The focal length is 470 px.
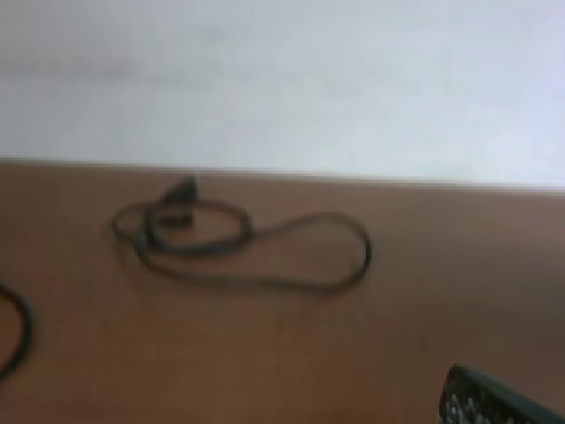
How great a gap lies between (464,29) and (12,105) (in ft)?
1.829

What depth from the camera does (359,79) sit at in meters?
0.588

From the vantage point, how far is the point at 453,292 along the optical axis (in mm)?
446

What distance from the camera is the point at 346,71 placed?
58.4 cm

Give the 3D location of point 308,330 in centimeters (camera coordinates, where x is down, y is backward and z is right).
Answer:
(9.4, -37.6, 2.0)

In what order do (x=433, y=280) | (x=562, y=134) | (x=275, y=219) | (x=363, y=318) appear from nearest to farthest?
(x=363, y=318), (x=433, y=280), (x=275, y=219), (x=562, y=134)

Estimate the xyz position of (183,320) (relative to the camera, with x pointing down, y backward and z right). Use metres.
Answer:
(0.086, -0.368, -0.079)

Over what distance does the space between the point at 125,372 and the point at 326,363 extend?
14.3 cm

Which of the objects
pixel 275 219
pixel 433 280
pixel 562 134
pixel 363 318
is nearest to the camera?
pixel 363 318

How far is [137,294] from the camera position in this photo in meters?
0.390

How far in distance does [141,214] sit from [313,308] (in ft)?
0.736

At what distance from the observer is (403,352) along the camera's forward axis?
368 millimetres

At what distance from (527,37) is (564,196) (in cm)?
21.9

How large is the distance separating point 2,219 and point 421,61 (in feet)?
1.676

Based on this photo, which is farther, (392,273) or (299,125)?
(299,125)

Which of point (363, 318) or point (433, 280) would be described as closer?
point (363, 318)

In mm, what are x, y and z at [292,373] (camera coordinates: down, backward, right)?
(114, -334, 6)

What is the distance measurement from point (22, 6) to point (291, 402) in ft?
1.710

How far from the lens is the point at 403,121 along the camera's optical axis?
2.024ft

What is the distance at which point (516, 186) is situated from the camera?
672 mm

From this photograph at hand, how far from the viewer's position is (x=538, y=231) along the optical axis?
1.866 feet

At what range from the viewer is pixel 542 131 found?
63.7 centimetres

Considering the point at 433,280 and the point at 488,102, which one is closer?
the point at 433,280
